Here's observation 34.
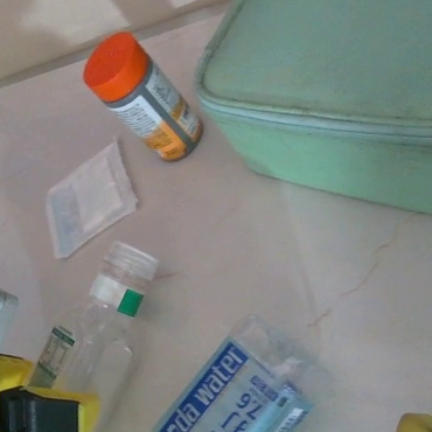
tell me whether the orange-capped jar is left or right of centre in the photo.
left
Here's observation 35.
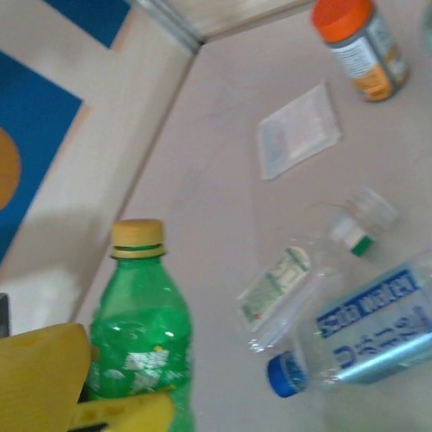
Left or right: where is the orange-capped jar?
right
